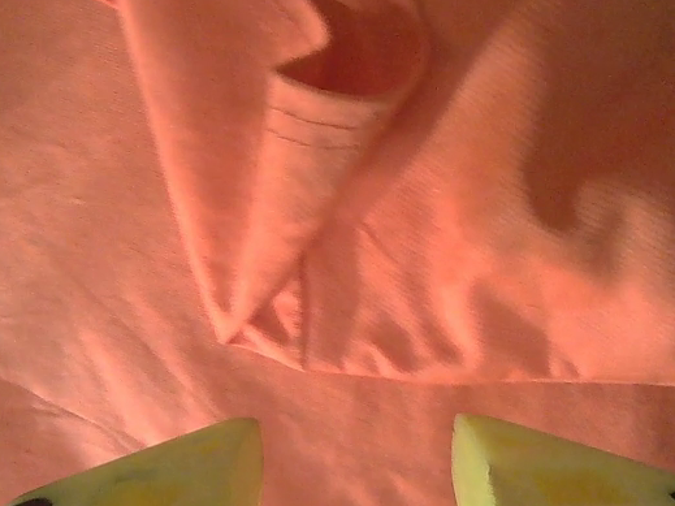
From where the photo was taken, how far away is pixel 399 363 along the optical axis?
171 millimetres

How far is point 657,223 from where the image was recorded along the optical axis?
0.467 feet

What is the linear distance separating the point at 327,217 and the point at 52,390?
0.14 metres

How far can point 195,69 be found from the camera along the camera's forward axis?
0.518 feet

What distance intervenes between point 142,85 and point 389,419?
139mm

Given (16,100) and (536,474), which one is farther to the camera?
(16,100)

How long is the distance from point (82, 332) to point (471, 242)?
0.483 ft

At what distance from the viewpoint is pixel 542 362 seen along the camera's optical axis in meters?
0.16

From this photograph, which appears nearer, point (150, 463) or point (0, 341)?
point (150, 463)

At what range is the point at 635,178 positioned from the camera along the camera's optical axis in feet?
0.46

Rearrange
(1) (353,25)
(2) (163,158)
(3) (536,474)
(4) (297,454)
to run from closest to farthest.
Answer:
(3) (536,474)
(1) (353,25)
(2) (163,158)
(4) (297,454)

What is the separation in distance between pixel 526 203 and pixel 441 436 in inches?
3.36

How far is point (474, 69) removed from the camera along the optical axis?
0.14m

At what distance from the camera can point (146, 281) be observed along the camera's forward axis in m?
0.18

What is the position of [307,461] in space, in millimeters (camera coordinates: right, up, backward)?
(-11, -78, -190)

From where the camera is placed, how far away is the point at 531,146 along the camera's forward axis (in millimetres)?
143

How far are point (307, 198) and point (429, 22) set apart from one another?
0.06 meters

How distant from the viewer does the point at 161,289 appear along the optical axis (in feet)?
0.60

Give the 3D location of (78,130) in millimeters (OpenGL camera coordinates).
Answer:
(-87, 41, -172)

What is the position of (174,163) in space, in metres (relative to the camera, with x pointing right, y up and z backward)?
(-0.053, 0.030, -0.168)

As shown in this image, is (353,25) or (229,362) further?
(229,362)

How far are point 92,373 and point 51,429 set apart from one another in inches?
1.47

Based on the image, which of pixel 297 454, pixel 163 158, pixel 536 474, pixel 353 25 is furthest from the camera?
pixel 297 454
